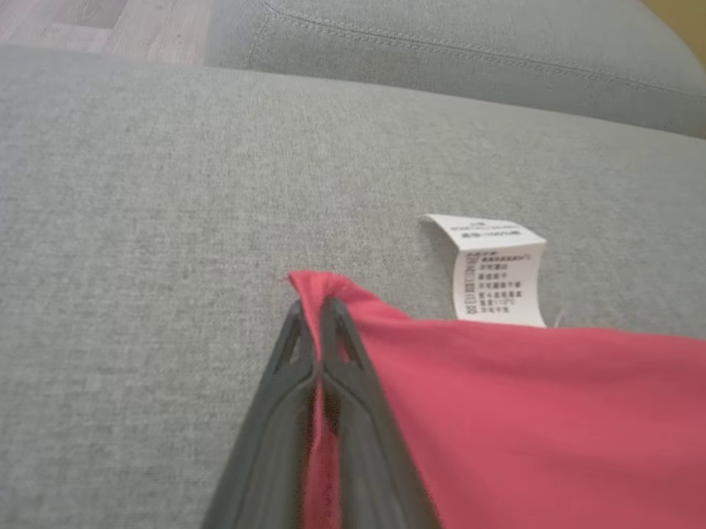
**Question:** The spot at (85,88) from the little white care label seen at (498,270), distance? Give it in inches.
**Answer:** ~6.9 inches

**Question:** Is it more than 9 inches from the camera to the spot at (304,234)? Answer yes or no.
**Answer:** No

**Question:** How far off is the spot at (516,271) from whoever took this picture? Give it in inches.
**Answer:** ~5.2 inches

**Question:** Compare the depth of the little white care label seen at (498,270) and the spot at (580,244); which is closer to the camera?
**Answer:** The little white care label seen at (498,270)

